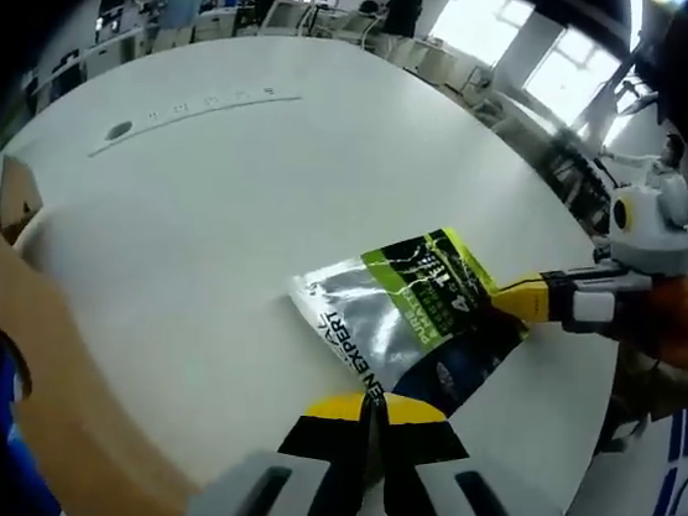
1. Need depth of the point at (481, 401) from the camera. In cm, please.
Around 13.9cm
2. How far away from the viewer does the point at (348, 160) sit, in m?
Around 0.246m
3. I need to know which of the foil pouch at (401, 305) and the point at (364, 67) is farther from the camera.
The point at (364, 67)
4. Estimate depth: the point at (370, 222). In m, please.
Around 0.205m
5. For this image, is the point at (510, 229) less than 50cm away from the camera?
Yes
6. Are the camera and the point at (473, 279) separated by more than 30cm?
No
